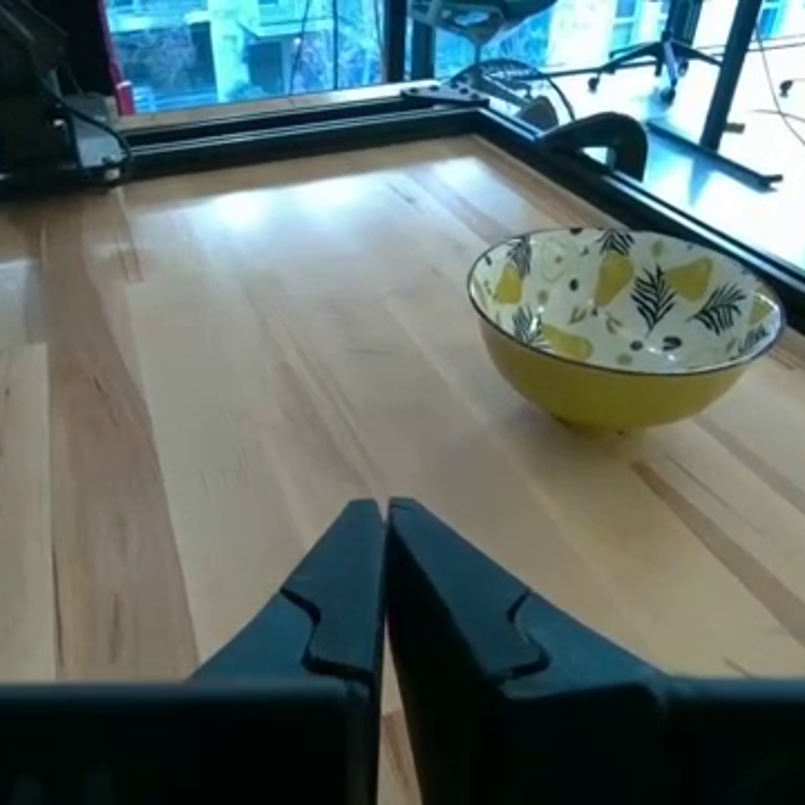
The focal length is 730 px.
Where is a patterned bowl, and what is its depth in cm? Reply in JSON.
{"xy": [631, 320], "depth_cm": 33.9}
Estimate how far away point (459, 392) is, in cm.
33.5
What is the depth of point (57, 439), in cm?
31.8
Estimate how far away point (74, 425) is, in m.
0.33
